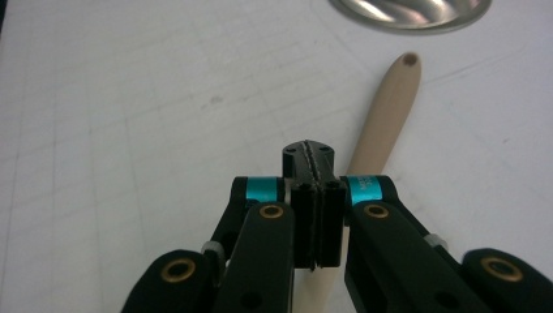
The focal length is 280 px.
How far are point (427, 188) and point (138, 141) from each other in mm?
178

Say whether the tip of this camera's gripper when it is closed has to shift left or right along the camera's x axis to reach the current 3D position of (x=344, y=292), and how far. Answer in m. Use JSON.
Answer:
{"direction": "right", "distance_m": 0.020}

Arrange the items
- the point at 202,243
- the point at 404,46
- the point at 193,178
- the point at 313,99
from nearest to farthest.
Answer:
1. the point at 202,243
2. the point at 193,178
3. the point at 313,99
4. the point at 404,46

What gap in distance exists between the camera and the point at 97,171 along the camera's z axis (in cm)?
17.6

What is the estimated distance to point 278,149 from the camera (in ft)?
0.58

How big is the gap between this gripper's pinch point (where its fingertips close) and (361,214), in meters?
0.05

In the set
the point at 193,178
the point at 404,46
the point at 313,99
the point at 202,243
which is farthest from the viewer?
the point at 404,46

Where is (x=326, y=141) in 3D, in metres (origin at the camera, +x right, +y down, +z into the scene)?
(0.031, -0.009, 0.176)

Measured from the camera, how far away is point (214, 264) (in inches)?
2.49

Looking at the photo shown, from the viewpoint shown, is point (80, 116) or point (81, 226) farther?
point (80, 116)

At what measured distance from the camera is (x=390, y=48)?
0.721 feet

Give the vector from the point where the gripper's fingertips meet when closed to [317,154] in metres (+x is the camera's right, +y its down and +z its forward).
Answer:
(0.004, -0.007, -0.024)

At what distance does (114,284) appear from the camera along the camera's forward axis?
0.456 ft

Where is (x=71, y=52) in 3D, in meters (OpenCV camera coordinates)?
(-0.178, -0.090, 0.245)

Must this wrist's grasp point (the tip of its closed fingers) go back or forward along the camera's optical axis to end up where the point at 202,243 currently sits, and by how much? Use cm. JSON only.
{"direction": "forward", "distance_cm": 3.4}

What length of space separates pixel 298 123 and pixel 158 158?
91mm

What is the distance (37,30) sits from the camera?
0.27m

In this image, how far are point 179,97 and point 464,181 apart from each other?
191mm

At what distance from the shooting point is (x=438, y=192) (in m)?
0.15

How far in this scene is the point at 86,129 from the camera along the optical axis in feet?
0.64

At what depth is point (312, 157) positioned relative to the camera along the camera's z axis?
0.09 m

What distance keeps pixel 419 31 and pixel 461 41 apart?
0.03m

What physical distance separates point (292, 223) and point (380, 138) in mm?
122

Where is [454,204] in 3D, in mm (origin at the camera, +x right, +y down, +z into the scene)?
(95, 26, 150)

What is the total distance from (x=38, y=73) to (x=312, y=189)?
271mm

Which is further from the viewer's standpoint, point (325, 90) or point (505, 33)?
point (505, 33)
